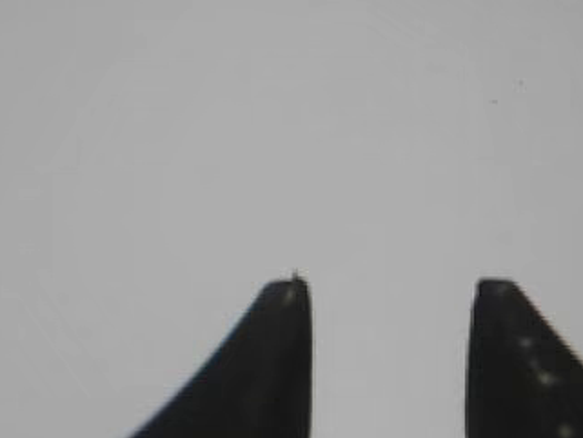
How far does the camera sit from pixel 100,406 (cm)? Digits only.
35.9
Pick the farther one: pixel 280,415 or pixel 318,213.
pixel 318,213
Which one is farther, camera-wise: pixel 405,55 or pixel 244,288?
pixel 405,55
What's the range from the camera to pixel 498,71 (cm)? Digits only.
42.8
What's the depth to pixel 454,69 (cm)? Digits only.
43.2
